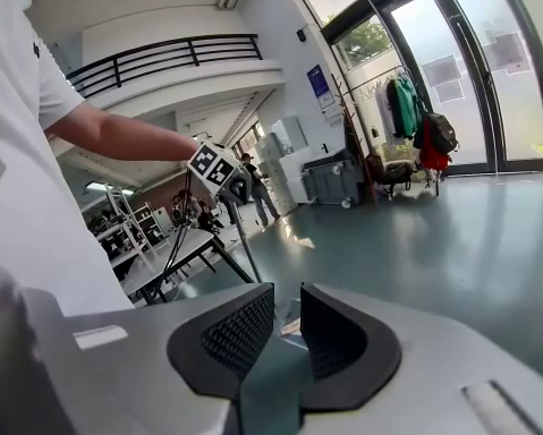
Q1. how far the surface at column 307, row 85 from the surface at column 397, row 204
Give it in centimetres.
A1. 225

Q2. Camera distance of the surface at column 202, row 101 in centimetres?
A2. 221

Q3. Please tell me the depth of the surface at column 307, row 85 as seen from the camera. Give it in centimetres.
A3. 226

